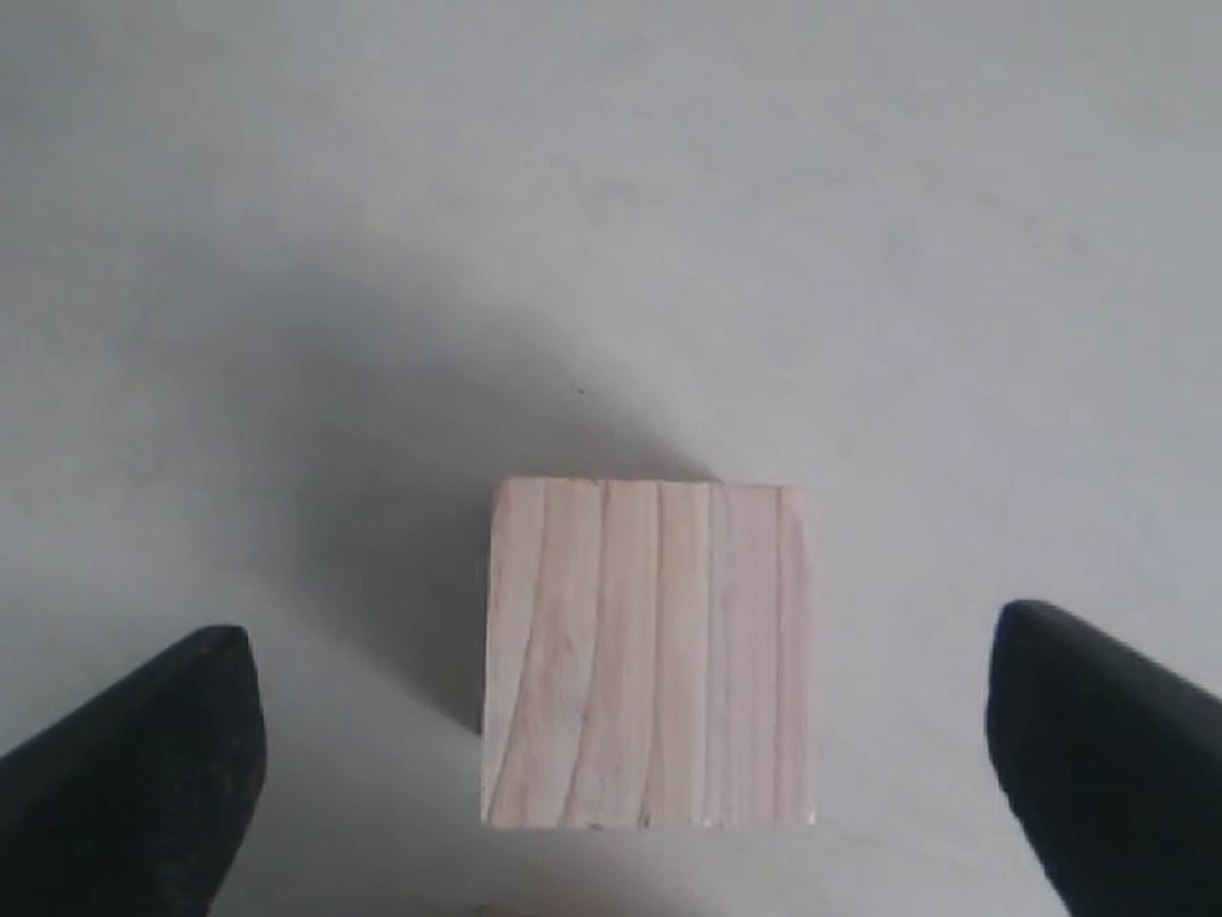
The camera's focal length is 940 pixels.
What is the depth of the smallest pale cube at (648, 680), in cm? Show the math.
True size ~ 6.0 cm
Edge pixels: (648, 482), (648, 826)
Apparent size = 826 - 482 = 344 px
Distance from the camera = focal length * true size / apparent size = 940 * 6.0 / 344 = 16.4 cm
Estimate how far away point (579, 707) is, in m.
0.168
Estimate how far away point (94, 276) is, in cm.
23.2
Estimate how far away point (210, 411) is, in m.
0.230
